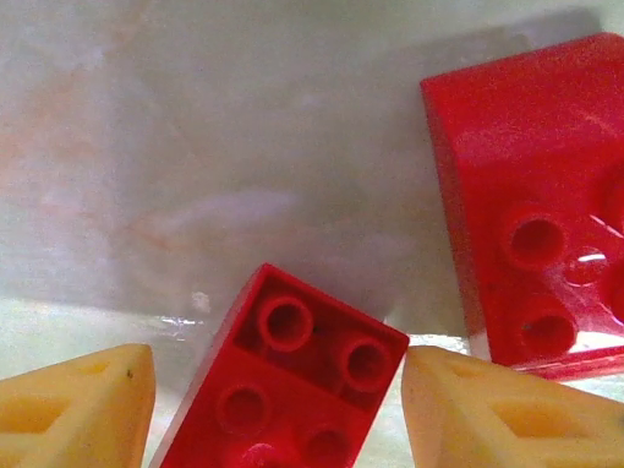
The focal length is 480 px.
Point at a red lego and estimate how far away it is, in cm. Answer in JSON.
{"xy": [547, 136], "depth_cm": 7.1}
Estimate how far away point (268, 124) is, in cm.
9.1
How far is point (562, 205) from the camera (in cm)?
7.2
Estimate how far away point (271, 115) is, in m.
0.09
